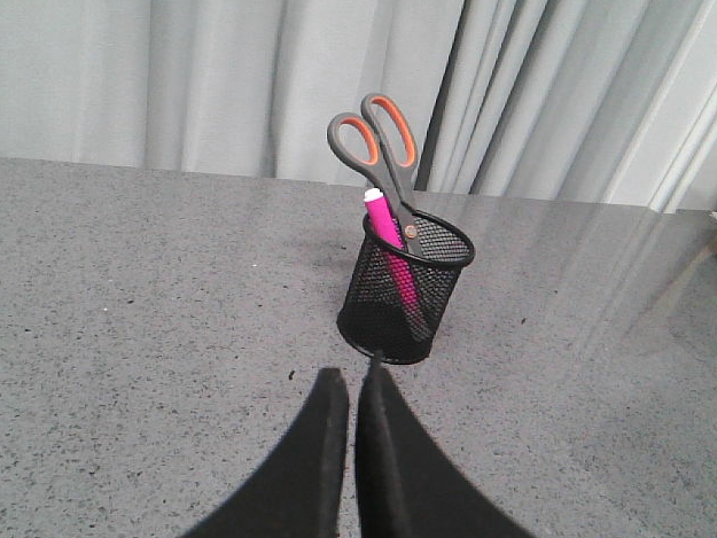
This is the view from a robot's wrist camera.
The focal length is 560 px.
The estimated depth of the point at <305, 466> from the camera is 7.7 cm.
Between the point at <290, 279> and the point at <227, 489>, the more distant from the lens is the point at <290, 279>.
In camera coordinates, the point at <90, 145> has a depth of 57.1 cm.
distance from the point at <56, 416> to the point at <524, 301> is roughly 44.6 cm
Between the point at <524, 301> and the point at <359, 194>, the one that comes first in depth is the point at <524, 301>.
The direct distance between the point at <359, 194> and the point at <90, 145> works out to 31.3 cm.
